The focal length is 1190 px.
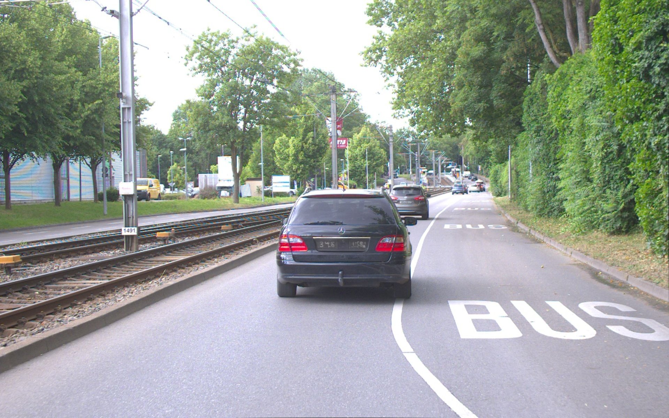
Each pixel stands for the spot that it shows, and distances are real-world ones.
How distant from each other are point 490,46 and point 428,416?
37.3 m

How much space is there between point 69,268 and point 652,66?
35.4 ft

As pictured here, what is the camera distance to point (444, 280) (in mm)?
19300

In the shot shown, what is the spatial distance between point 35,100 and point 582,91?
131 ft

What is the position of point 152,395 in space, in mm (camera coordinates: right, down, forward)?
(-1295, 1369, 8615)

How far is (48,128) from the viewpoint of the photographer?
64606mm

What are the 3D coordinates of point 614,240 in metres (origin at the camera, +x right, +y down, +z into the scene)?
(6.23, 0.79, 26.32)

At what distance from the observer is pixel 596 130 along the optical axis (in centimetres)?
2902

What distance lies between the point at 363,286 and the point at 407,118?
54057mm

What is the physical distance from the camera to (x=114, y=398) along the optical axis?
27.8 feet

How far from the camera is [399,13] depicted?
68171 mm

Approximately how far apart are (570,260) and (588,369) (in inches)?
585

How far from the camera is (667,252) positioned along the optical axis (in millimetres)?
19478

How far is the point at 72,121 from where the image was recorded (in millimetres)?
65501

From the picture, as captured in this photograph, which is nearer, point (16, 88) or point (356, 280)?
point (356, 280)

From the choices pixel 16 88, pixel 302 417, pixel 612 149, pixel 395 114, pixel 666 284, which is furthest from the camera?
pixel 395 114

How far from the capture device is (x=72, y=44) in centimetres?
6683

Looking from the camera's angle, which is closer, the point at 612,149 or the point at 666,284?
the point at 666,284

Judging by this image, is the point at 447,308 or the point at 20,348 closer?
the point at 20,348

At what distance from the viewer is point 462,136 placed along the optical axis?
6807 cm

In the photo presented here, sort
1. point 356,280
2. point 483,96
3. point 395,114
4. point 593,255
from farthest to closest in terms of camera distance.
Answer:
1. point 395,114
2. point 483,96
3. point 593,255
4. point 356,280

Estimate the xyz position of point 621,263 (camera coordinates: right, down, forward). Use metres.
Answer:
(5.07, 1.03, 20.95)

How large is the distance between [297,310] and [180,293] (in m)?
2.21
